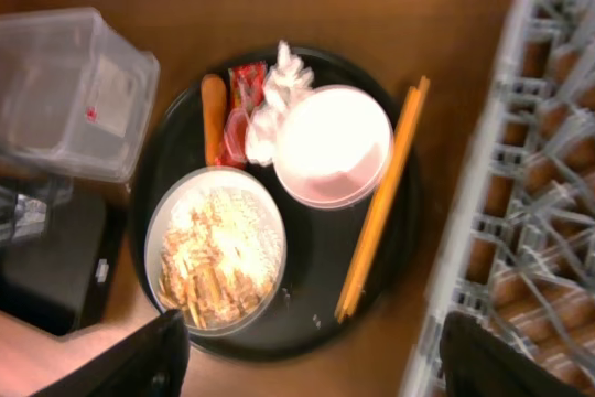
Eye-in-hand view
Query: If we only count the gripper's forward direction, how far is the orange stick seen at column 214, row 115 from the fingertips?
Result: 36.5 cm.
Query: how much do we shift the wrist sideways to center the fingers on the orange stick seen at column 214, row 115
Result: 11.8 cm left.
